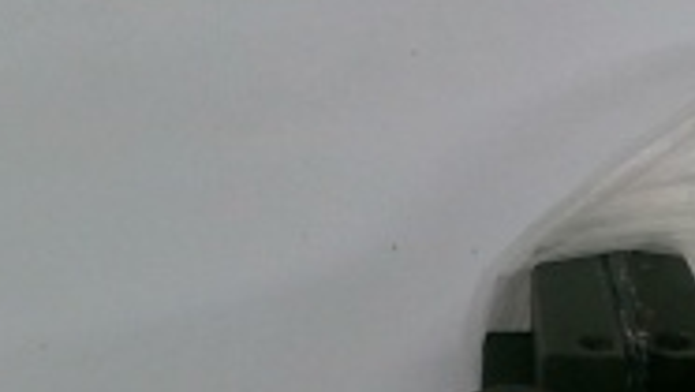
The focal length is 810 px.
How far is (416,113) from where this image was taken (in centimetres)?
12.7

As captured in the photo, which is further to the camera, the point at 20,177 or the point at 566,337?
the point at 20,177

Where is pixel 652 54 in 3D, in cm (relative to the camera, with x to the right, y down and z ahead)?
(5.0, -2.4, 13.0)

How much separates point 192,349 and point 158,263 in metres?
0.014

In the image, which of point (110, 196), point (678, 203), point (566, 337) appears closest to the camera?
point (566, 337)

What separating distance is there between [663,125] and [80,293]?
84 mm

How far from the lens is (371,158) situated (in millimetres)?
124

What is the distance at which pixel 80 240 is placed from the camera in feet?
0.396

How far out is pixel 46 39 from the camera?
137 mm

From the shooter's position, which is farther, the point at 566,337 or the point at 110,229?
the point at 110,229

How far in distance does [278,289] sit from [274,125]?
0.026 meters

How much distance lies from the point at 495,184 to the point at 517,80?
0.76 inches

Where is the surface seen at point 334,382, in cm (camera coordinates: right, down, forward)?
(-0.2, 2.5, 10.8)

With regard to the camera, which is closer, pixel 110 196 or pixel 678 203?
pixel 678 203

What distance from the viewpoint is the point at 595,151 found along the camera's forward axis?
0.375ft

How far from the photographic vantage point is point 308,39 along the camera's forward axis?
134 millimetres

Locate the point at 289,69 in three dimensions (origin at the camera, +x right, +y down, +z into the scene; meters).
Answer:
(-0.008, -0.019, 0.132)

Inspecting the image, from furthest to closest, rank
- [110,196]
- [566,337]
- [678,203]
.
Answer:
[110,196], [678,203], [566,337]

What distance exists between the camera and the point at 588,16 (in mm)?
134

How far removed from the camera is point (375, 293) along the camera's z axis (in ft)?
0.373

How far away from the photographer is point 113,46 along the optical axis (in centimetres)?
13.6

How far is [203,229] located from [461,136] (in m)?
0.040

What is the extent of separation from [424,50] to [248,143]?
0.031m
